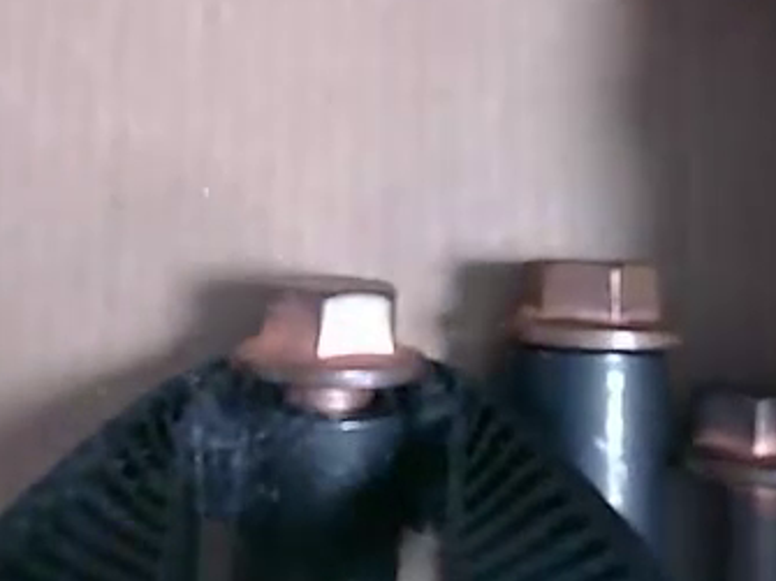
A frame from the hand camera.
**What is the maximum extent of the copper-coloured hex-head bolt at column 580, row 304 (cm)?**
1.6

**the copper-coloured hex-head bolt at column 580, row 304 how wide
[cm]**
1.0

